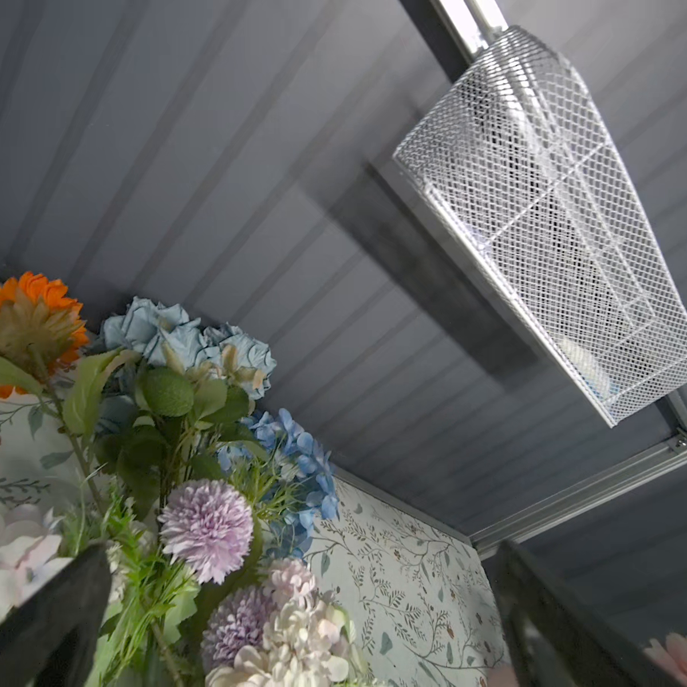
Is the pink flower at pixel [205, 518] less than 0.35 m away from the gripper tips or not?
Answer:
Yes
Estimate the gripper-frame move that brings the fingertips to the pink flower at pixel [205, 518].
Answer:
Left by 0.057 m, down by 0.113 m, forward by 0.109 m
